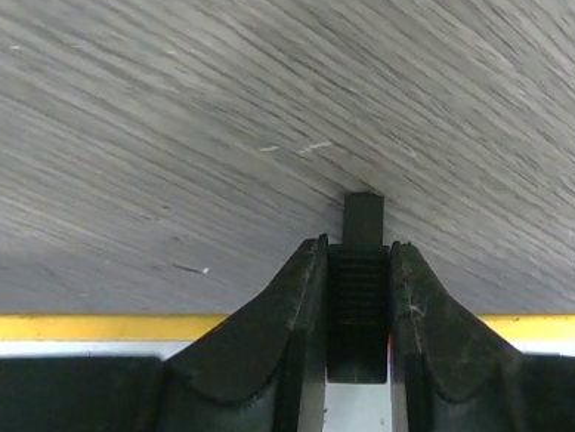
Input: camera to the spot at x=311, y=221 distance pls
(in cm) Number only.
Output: 15.5
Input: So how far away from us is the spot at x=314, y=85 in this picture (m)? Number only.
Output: 0.122
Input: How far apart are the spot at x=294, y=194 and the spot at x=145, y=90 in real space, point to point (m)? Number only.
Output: 0.041
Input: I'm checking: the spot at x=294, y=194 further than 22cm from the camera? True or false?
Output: false
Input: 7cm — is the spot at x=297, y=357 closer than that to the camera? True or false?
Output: false
